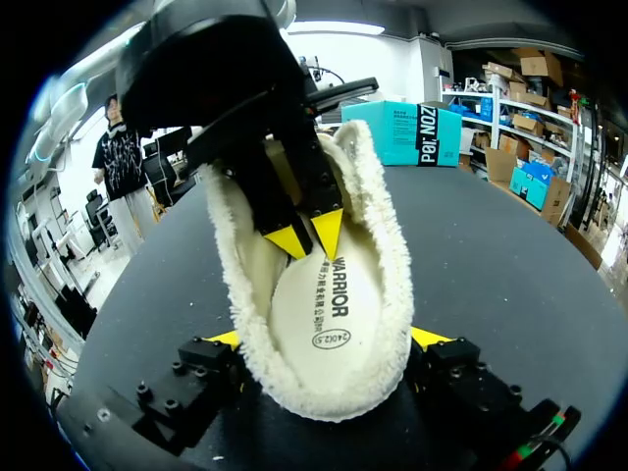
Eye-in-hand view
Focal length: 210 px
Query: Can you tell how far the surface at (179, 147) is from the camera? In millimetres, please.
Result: 2012 mm.
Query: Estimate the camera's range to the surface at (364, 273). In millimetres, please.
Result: 111 mm.
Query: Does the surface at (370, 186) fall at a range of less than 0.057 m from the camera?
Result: Nope.
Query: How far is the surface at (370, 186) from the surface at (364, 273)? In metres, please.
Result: 0.046 m.
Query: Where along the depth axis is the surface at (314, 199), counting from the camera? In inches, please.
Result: 4.6 in.
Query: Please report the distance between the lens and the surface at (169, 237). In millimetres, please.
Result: 231 mm.
